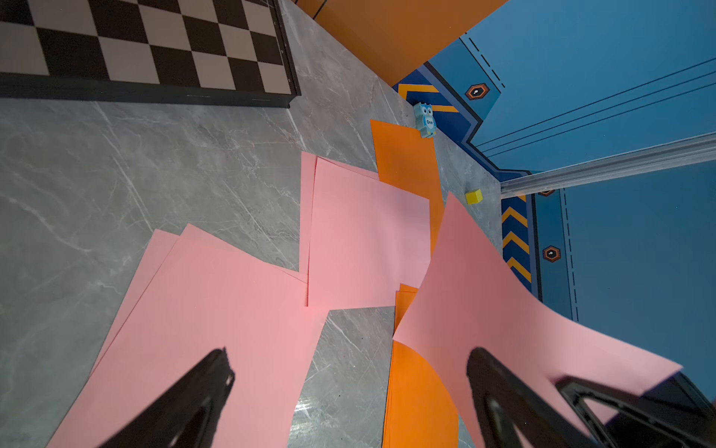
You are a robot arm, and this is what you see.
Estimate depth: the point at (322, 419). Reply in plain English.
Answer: Relative to the camera, the point at (322, 419) sits at a depth of 342 millimetres.
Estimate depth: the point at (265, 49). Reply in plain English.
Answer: Relative to the camera, the point at (265, 49) sits at a depth of 314 millimetres.
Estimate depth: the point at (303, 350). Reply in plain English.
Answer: Relative to the camera, the point at (303, 350) sits at a depth of 336 millimetres.
